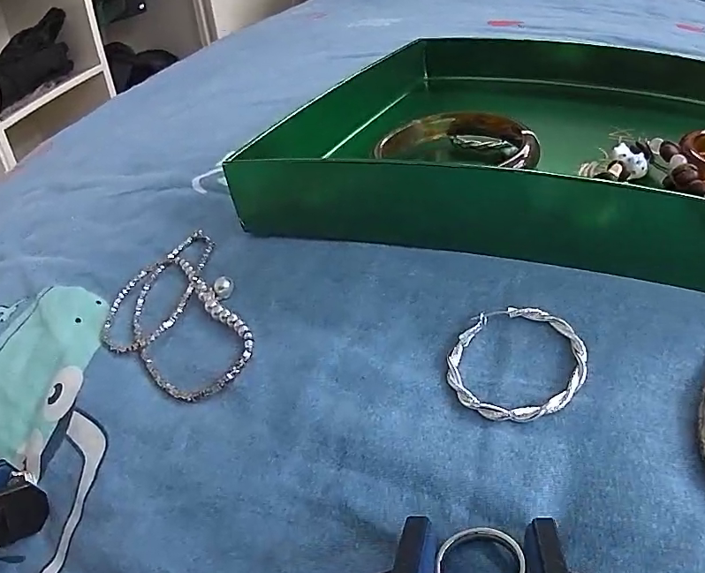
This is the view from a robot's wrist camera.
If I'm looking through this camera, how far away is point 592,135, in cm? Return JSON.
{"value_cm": 26.1}
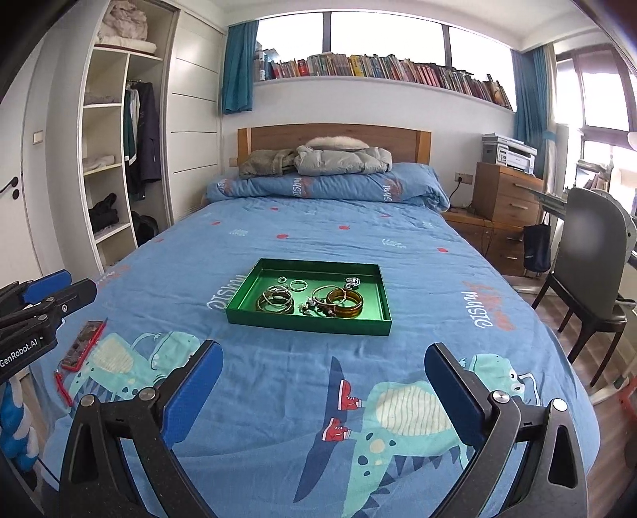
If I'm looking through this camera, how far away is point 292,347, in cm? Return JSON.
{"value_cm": 39.0}
